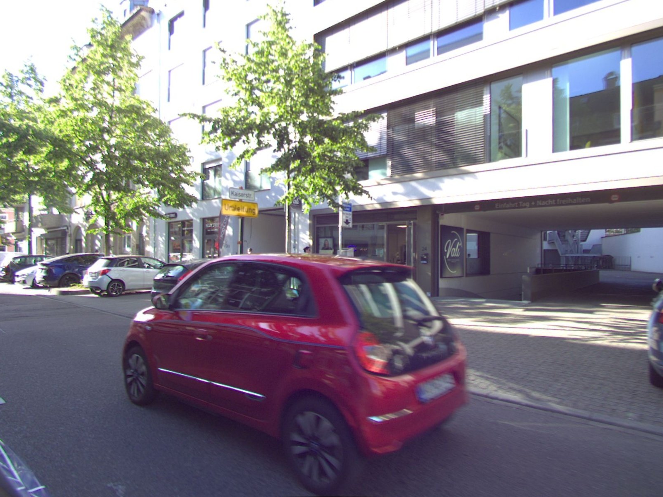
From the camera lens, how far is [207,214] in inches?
849

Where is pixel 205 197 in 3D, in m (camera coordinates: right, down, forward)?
(-6.76, -2.64, 22.15)

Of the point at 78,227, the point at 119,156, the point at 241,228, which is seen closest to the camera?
the point at 119,156

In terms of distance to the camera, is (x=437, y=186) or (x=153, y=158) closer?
(x=437, y=186)

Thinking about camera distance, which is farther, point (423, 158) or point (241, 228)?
point (241, 228)

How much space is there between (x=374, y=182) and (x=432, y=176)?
7.31ft

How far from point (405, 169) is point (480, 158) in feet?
8.09

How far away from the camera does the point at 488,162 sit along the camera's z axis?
1202 centimetres

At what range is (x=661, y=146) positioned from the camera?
30.5 ft

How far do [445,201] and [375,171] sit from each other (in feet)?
10.8

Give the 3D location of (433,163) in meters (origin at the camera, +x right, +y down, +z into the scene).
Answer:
(3.29, -2.66, 13.31)

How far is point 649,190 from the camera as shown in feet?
33.3

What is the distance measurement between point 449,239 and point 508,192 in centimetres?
353

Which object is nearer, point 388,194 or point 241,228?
point 388,194

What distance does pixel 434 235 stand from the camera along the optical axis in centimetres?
1375

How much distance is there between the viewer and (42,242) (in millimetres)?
42662

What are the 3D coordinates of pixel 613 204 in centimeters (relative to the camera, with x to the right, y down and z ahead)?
(869, -131, 1273)

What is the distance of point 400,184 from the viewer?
13736 mm

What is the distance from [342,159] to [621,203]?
9203 mm

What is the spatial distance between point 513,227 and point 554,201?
29.8 feet

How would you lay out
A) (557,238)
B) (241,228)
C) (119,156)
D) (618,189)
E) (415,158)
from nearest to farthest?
1. (618,189)
2. (415,158)
3. (119,156)
4. (241,228)
5. (557,238)

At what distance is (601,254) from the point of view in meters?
39.0

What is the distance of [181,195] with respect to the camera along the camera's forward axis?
1863cm
